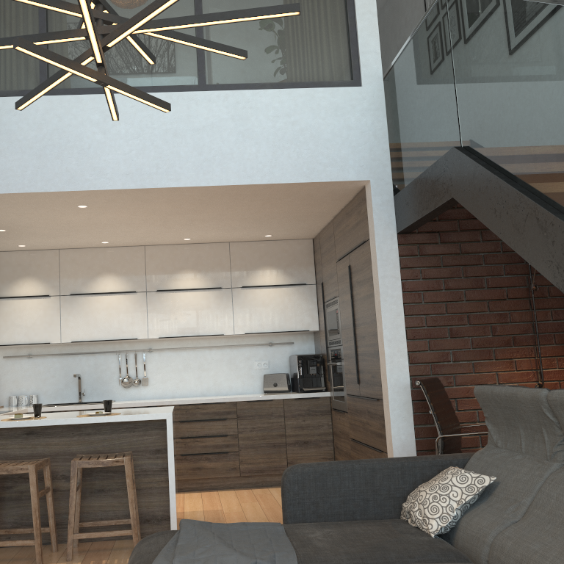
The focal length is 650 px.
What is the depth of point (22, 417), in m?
4.457
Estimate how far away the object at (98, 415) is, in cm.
449.6
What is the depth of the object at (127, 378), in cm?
671.3
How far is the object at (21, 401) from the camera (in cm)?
659.1
